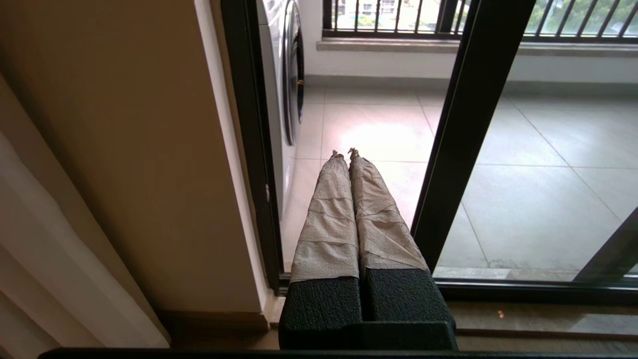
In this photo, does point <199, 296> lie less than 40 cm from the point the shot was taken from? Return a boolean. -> False
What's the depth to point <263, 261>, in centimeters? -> Maybe 84.5 cm.
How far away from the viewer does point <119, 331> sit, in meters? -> Maybe 0.566 m.
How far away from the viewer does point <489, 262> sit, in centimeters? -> Roughly 109.7 cm.
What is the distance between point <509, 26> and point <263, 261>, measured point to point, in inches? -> 28.1 in
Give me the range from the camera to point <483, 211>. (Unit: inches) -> It's 49.4 in away.
